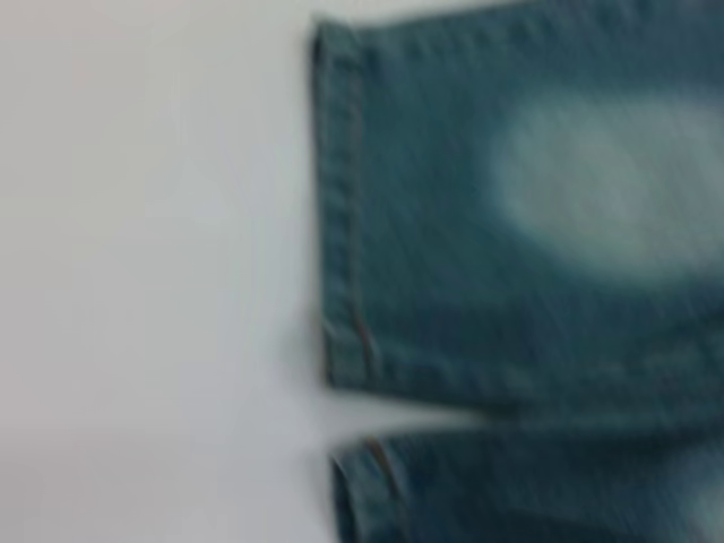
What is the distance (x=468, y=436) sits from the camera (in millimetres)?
259

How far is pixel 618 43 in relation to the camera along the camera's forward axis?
34.2 cm

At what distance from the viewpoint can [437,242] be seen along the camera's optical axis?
12.09 inches

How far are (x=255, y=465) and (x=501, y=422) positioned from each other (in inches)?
3.79

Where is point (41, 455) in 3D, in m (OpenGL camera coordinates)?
(-0.121, -0.070, -0.270)

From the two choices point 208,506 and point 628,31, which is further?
point 628,31

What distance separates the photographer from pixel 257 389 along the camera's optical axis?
0.920ft

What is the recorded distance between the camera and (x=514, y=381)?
0.903 ft

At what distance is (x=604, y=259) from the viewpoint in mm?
301

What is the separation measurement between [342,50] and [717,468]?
0.255 meters

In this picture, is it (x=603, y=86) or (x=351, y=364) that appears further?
(x=603, y=86)

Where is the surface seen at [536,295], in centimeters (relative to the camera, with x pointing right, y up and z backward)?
(7.8, -0.9, -29.5)

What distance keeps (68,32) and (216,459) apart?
0.246 m

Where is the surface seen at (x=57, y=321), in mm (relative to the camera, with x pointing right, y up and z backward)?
(-126, -20, -295)

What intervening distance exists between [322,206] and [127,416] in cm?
12.3

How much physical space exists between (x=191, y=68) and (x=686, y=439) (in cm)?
28.3

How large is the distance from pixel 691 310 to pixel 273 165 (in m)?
0.195

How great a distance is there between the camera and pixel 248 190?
0.323 metres

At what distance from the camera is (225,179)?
32.6 centimetres

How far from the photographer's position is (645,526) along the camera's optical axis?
0.814 ft
